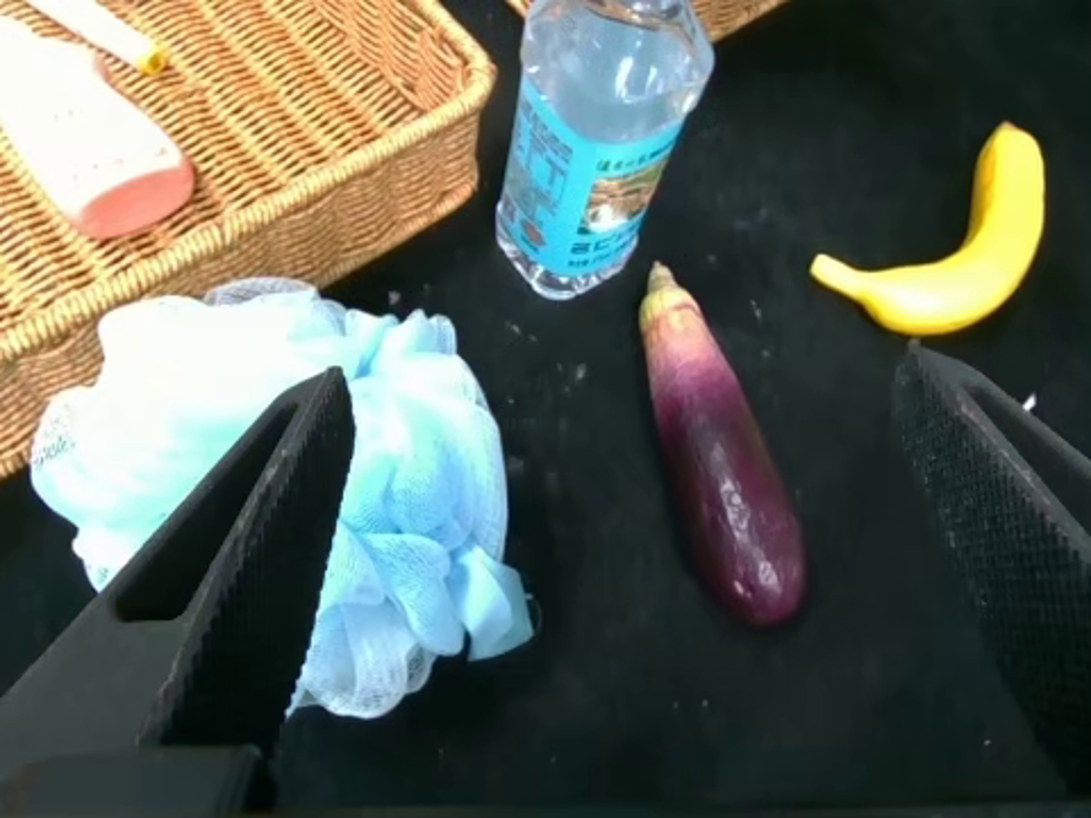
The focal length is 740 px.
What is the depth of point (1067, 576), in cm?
8.2
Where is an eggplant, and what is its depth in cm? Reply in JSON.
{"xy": [746, 541], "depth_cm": 27.8}
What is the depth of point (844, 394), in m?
0.354
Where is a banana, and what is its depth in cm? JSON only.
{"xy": [928, 298], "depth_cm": 36.0}
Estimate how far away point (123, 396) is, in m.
0.179
